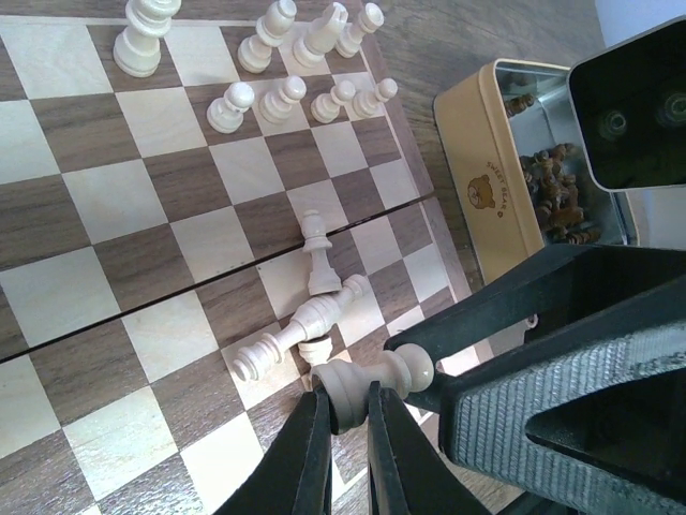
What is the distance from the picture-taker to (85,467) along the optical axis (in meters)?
0.15

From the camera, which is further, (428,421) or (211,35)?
(428,421)

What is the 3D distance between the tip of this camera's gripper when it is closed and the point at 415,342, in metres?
0.03

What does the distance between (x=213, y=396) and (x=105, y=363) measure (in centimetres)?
4.5

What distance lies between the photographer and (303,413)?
0.256 feet

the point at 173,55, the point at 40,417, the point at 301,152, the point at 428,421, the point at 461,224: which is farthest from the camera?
the point at 461,224

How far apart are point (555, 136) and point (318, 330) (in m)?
0.38

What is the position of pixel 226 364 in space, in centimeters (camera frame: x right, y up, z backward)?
(-5.3, -4.5, -18.3)

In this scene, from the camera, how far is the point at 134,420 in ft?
0.52

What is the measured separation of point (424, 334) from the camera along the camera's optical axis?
4.37 inches

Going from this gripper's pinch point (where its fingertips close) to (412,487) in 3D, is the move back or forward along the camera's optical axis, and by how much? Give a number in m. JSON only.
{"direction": "back", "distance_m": 0.041}

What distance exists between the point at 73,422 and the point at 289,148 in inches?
6.07

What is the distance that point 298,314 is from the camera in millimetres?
196

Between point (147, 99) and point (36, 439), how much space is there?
0.458 feet

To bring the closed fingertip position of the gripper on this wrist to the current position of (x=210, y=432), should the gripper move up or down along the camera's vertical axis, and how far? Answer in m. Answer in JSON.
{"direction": "down", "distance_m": 0.037}

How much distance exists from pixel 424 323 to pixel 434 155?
0.807ft

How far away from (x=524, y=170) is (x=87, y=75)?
1.135ft

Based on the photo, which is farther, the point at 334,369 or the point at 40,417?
the point at 40,417

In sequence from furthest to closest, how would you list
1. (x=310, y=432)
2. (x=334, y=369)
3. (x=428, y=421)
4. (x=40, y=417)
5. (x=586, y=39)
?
1. (x=586, y=39)
2. (x=428, y=421)
3. (x=40, y=417)
4. (x=334, y=369)
5. (x=310, y=432)

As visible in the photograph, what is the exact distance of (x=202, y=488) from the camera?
0.17 m

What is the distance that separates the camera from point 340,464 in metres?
0.21

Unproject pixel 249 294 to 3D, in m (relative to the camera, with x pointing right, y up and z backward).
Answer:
(-0.045, -0.015, -0.194)

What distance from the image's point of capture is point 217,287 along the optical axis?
0.19 m

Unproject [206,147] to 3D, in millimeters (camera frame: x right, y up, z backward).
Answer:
(-66, 53, -195)

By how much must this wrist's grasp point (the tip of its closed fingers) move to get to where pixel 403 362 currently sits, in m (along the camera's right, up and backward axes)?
(0.013, 0.010, -0.006)

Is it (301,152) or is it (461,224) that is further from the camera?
(461,224)

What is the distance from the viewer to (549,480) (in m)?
0.08
